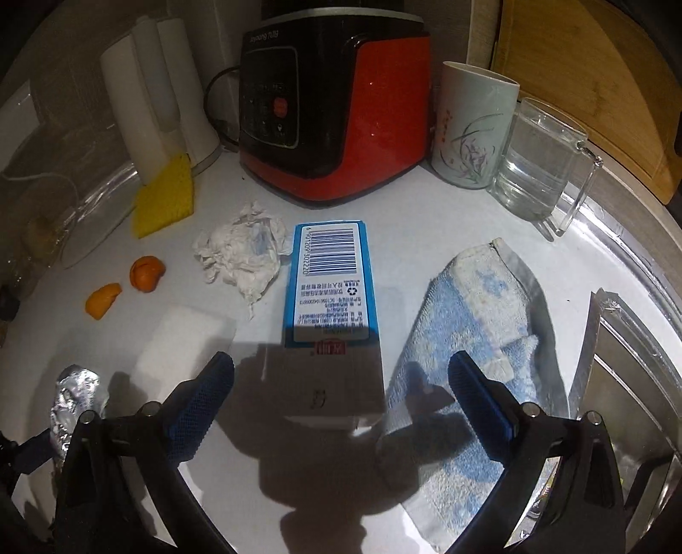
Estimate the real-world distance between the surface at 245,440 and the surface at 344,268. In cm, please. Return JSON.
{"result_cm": 12.3}

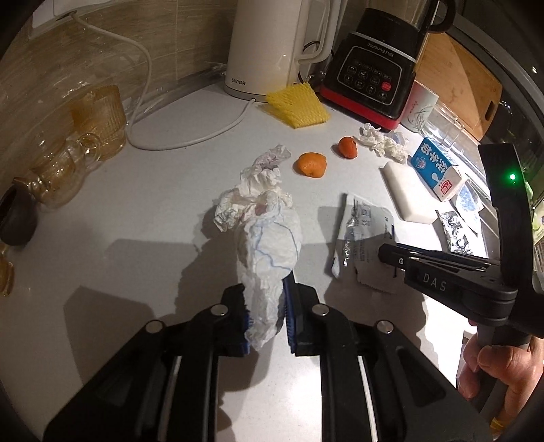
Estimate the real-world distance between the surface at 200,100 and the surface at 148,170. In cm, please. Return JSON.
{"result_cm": 20.1}

